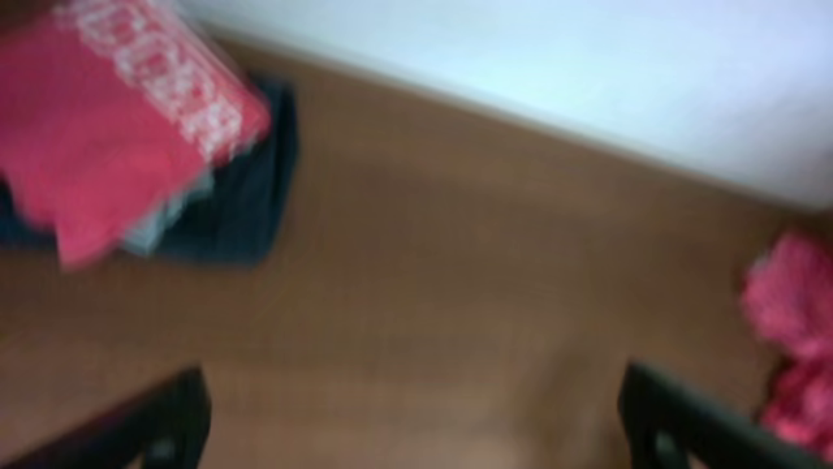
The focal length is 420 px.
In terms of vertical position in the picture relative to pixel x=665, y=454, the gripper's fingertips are further up.
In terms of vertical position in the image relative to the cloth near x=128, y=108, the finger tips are further down.
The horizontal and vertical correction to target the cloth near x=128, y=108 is 250 millimetres to the left and 11 millimetres up.
